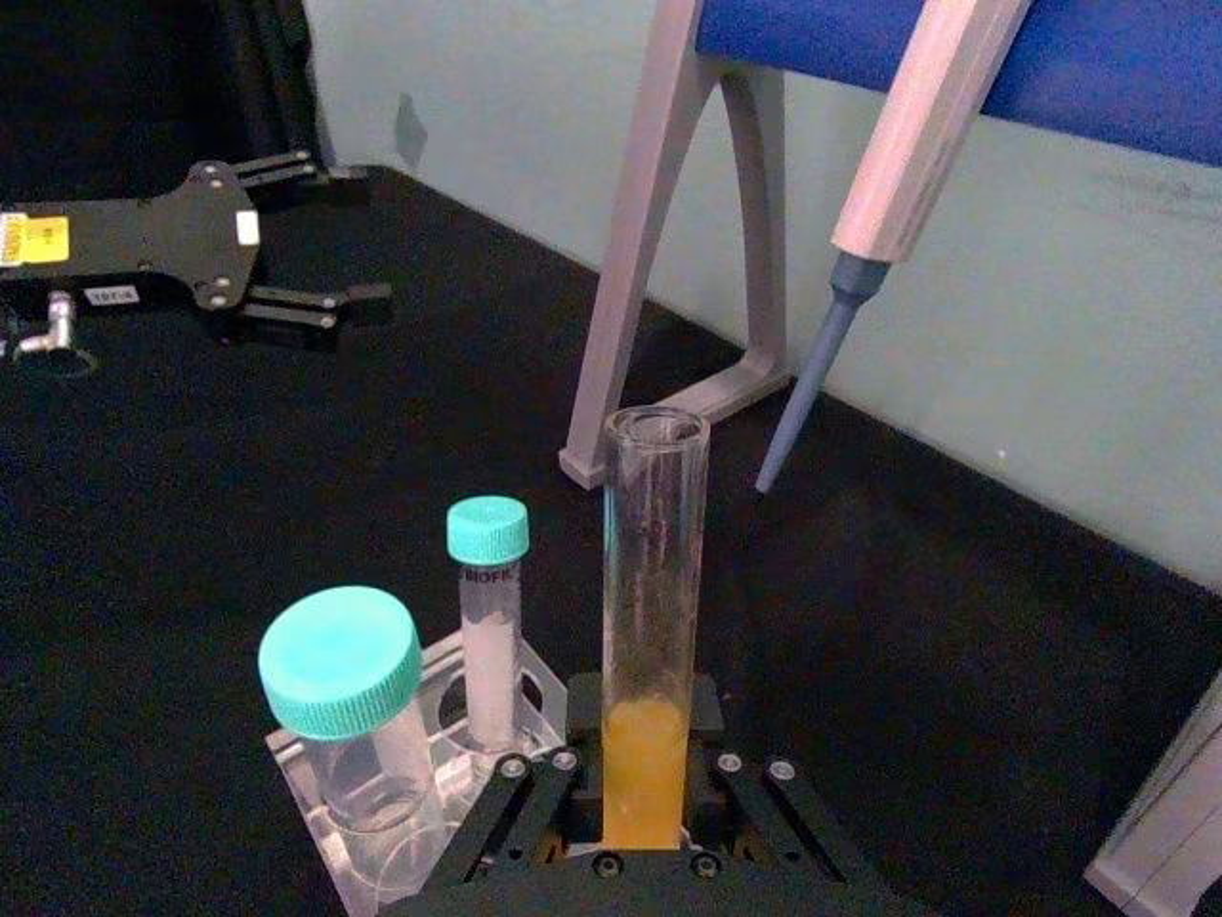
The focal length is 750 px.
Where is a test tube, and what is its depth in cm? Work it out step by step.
Position in the image: (655, 746)
Opposite edges: (604, 627), (694, 629)
Size in the image = sqrt((694 - 604)^2 + (629 - 627)^2) = 90 px
Real size ≈ 1.5 cm
Depth = focal length * real size / size in the image = 750 * 1.5 / 90 = 12.5 cm
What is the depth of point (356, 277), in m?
0.587
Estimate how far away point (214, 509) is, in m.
0.374
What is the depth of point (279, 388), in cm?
46.0
